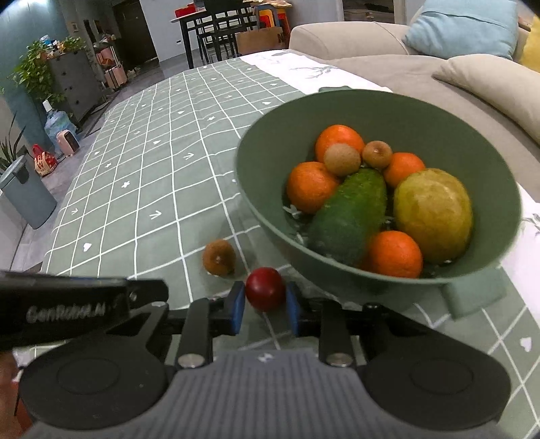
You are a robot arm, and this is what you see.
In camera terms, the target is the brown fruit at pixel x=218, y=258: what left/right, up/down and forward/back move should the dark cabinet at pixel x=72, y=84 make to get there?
218.0cm to the right, 165.4cm down, 170.3cm back
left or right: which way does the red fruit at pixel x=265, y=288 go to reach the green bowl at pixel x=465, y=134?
right
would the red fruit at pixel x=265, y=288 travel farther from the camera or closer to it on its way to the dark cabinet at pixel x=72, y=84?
farther
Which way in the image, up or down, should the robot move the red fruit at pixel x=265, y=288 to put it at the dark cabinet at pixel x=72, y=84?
up
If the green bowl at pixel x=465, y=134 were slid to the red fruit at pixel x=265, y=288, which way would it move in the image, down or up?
down
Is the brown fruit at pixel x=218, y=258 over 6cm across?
no
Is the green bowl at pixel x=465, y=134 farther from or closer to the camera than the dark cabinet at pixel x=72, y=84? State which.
closer
